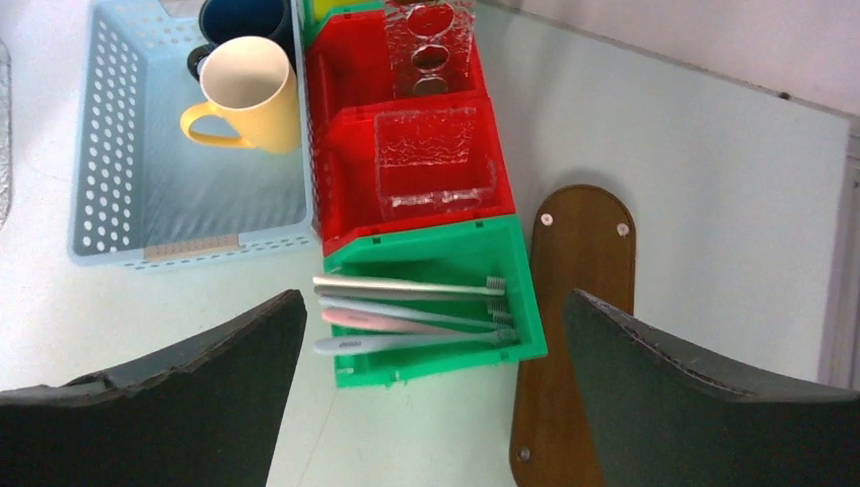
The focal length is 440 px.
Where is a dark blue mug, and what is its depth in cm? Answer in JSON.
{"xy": [231, 19], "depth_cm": 45.8}
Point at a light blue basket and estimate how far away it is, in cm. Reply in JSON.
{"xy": [184, 203], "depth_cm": 46.2}
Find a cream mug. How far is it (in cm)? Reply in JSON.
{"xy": [248, 85], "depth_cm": 42.1}
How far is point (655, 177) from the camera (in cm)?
47.9
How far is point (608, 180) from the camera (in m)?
0.478
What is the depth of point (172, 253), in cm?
36.5
